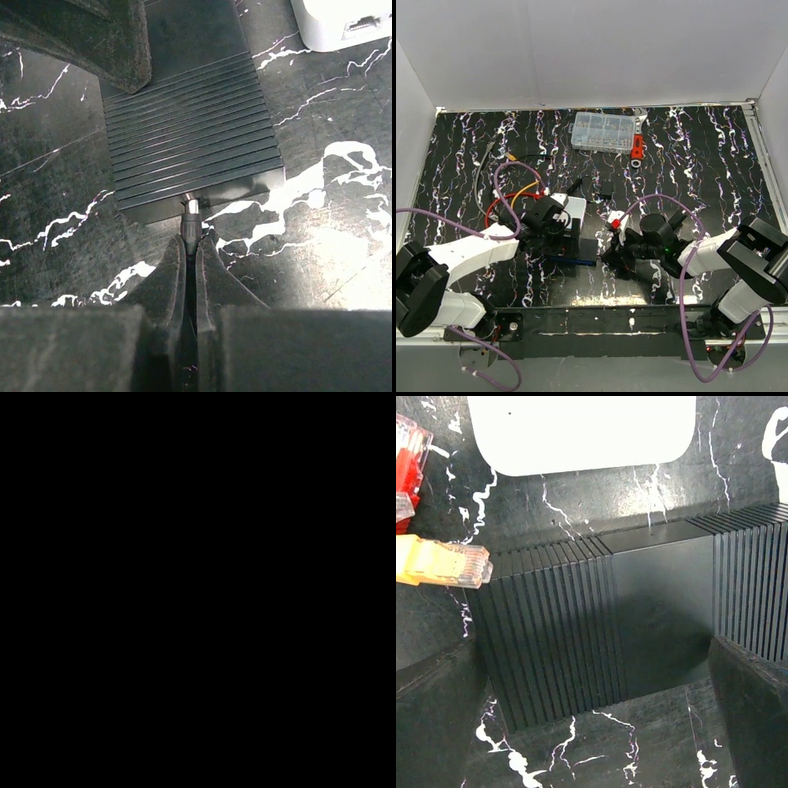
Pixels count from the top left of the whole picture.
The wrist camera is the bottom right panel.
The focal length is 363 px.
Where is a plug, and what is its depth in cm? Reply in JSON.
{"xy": [438, 561], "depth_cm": 11.0}
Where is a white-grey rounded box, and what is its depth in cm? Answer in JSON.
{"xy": [580, 429], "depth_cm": 10.9}
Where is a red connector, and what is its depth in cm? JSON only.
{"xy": [400, 450], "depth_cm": 10.9}
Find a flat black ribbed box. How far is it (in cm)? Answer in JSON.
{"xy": [659, 597], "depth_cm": 13.4}
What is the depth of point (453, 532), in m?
0.133
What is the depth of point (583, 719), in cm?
18.2
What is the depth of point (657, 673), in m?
0.149
